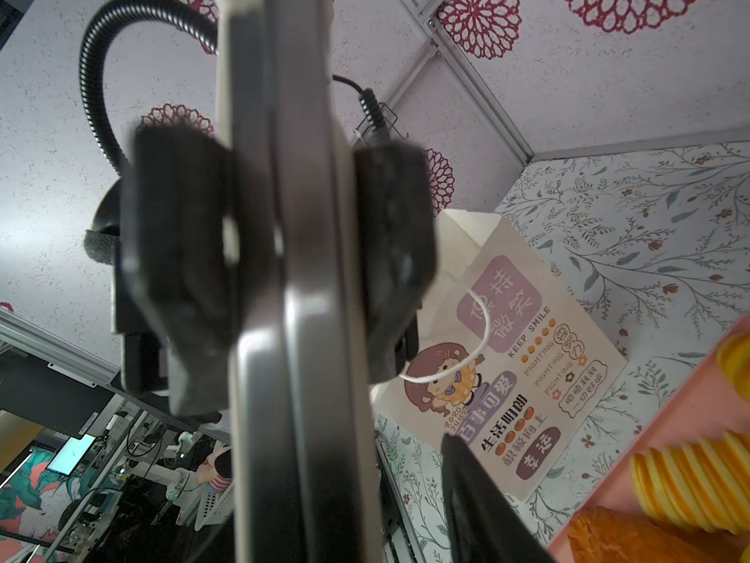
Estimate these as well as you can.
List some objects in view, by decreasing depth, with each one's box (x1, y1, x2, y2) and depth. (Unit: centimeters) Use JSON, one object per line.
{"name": "white paper bag", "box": [374, 210, 626, 501], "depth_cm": 34.8}
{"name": "orange bread", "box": [568, 507, 715, 563], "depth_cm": 28.4}

